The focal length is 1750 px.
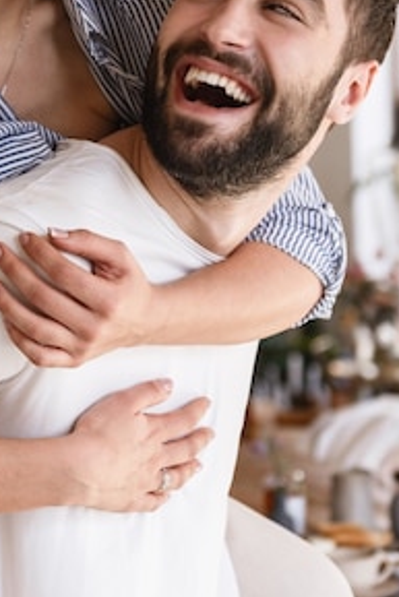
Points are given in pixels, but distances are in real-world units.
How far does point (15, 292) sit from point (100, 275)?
85 millimetres

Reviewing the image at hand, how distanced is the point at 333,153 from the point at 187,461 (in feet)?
25.5

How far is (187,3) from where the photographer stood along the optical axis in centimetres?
190

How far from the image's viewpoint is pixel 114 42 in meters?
2.08

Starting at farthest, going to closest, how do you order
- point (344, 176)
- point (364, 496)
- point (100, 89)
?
point (344, 176) > point (364, 496) > point (100, 89)

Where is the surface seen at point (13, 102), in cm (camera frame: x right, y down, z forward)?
(-21, -23, 201)

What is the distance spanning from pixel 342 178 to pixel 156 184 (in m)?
7.63

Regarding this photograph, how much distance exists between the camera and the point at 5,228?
174 centimetres

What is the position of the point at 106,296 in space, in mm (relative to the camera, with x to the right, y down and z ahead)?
(-91, -2, 1711)

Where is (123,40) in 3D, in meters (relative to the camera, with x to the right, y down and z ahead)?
(-0.09, -0.31, 2.08)

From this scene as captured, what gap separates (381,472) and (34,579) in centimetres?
309

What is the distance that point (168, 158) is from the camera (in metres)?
1.85

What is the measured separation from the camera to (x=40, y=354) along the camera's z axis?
170cm

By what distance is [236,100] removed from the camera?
187cm

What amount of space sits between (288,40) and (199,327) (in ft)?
1.07

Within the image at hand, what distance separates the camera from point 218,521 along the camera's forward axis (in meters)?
1.93

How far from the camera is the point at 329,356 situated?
7.01 meters

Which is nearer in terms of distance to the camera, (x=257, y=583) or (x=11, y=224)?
(x=11, y=224)

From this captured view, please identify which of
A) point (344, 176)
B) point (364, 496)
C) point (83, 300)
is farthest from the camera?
point (344, 176)

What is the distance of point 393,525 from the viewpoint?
4036 millimetres

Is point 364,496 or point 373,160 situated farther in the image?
point 373,160

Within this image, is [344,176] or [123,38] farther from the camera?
[344,176]

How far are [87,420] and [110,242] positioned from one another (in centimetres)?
18
